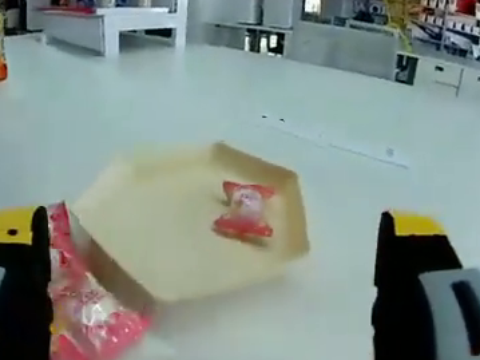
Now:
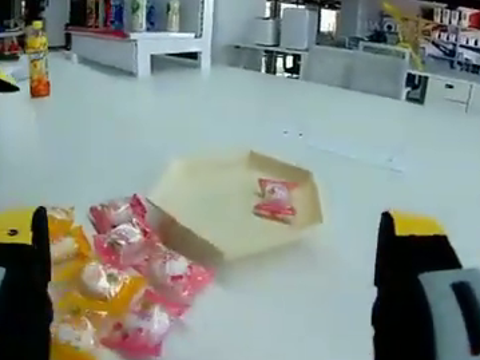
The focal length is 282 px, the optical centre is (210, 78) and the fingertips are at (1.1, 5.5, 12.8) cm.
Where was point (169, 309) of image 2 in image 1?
out of view
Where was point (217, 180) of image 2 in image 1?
[169, 184]
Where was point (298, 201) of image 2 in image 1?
[276, 215]
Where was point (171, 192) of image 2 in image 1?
[104, 201]
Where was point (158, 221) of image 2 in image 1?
[84, 242]
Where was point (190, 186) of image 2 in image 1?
[133, 194]
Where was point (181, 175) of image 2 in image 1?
[122, 179]
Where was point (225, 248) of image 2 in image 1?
[162, 291]
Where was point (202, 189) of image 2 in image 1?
[149, 197]
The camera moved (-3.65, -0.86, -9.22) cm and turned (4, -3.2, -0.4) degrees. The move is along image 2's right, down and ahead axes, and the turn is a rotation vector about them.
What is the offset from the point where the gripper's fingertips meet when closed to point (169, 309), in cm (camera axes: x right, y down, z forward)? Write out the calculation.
Match in image 1: out of view, so can't triangulate
Estimated depth: about 16.0 cm
Right of the camera: about -3.2 cm
Down from the camera: about 17.6 cm
Offset = (right, down, depth) - fingertips = (-3.2, 17.6, 16.0) - (1.1, 5.5, 12.8) = (-4.3, 12.1, 3.2) cm
Would closing now pinch that exact spot? no
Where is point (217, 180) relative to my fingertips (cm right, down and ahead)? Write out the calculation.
Match in image 1: (169, 184)
Lens distortion: small
Corrected for the turn = (169, 184) rotated by (-4, 3.2, 0.4) degrees = (183, 206)
Parallax in x = 183 - 217 = -34 px
Pixels from centre = 183 - 210 = -27 px
Depth = (focal length * move right - pixels from centre * move ahead) / parallax = (282 * (-3.65) - (-27) * (-9.22)) / (-34) = (-1029.3 - 248.94) / (-34) = -1278.24 / (-34) = 37.6 cm
Right of the camera: about 1.0 cm
Down from the camera: about 14.2 cm
Offset = (right, down, depth) - fingertips = (1.0, 14.2, 37.6) - (1.1, 5.5, 12.8) = (-0.1, 8.7, 24.8) cm
Would closing now pinch that exact spot? no
